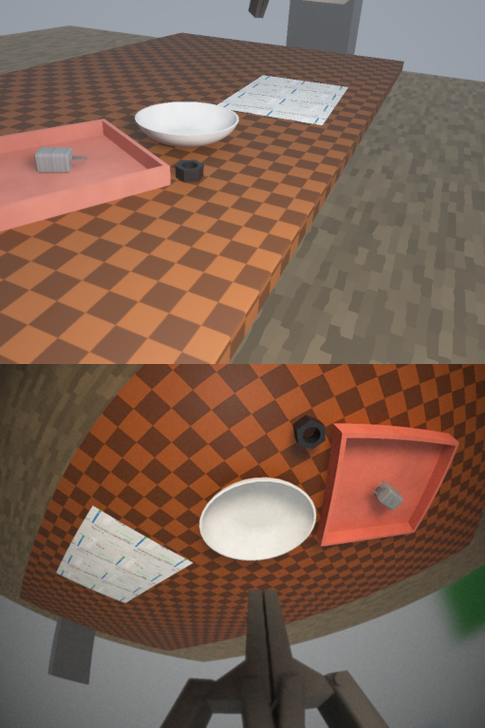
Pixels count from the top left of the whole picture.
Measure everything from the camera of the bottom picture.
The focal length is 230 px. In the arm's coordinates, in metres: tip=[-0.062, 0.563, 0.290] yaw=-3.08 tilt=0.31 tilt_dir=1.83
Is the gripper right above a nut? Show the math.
Nut: at (312, 438)
Spot straight below the gripper: (236, 419)
Offset right in the image ~ 0.086 m
Offset up in the image ~ -0.017 m
Image right, in the arm's axes = (cos(yaw), sin(yaw)) = (cos(-3.08), sin(-3.08)) = (-0.998, -0.062)
Image up, in the arm's axes = (-sin(yaw), cos(yaw)) = (0.062, -0.998)
Move = offset right * image right + offset up * image up = 0.086 * (-0.998, -0.062) + (-0.017) * (0.062, -0.998) = (-0.087, 0.012) m
New position = tip + move = (-0.062, 0.563) + (-0.087, 0.012) = (-0.149, 0.575) m
Length of the move = sqrt((-0.087)**2 + 0.012**2) = 0.088 m
Lined up (within 0.02 m)? 0.088 >= 0.02, so no
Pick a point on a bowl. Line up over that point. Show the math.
Bowl: at (257, 519)
Spot straight below the gripper: (236, 419)
Offset right in the image ~ 0.032 m
Offset up in the image ~ -0.152 m
Image right, in the arm's axes = (cos(yaw), sin(yaw)) = (cos(-3.08), sin(-3.08)) = (-0.998, -0.062)
Image up, in the arm's axes = (-sin(yaw), cos(yaw)) = (0.062, -0.998)
Move = offset right * image right + offset up * image up = 0.032 * (-0.998, -0.062) + (-0.152) * (0.062, -0.998) = (-0.041, 0.150) m
New position = tip + move = (-0.062, 0.563) + (-0.041, 0.150) = (-0.103, 0.713) m
Length of the move = sqrt((-0.041)**2 + 0.150**2) = 0.156 m
Lined up before the move (within 0.02 m)? 0.156 >= 0.02, so no
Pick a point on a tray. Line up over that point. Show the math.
Tray: at (380, 465)
Spot straight below the gripper: (236, 419)
Offset right in the image ~ 0.200 m
Offset up in the image ~ -0.047 m
Image right, in the arm's axes = (cos(yaw), sin(yaw)) = (cos(-3.08), sin(-3.08)) = (-0.998, -0.062)
Image up, in the arm's axes = (-sin(yaw), cos(yaw)) = (0.062, -0.998)
Move = offset right * image right + offset up * image up = 0.200 * (-0.998, -0.062) + (-0.047) * (0.062, -0.998) = (-0.203, 0.035) m
New position = tip + move = (-0.062, 0.563) + (-0.203, 0.035) = (-0.265, 0.598) m
Length of the move = sqrt((-0.203)**2 + 0.035**2) = 0.206 m
Lined up before the move (within 0.02 m)? 0.206 >= 0.02, so no
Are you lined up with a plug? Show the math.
Plug: at (387, 495)
Spot straight below the gripper: (236, 419)
Offset right in the image ~ 0.215 m
Offset up in the image ~ -0.081 m
Image right, in the arm's axes = (cos(yaw), sin(yaw)) = (cos(-3.08), sin(-3.08)) = (-0.998, -0.062)
Image up, in the arm's axes = (-sin(yaw), cos(yaw)) = (0.062, -0.998)
Move = offset right * image right + offset up * image up = 0.215 * (-0.998, -0.062) + (-0.081) * (0.062, -0.998) = (-0.220, 0.068) m
New position = tip + move = (-0.062, 0.563) + (-0.220, 0.068) = (-0.282, 0.631) m
Length of the move = sqrt((-0.220)**2 + 0.068**2) = 0.230 m
Lined up (within 0.02 m)? 0.230 >= 0.02, so no
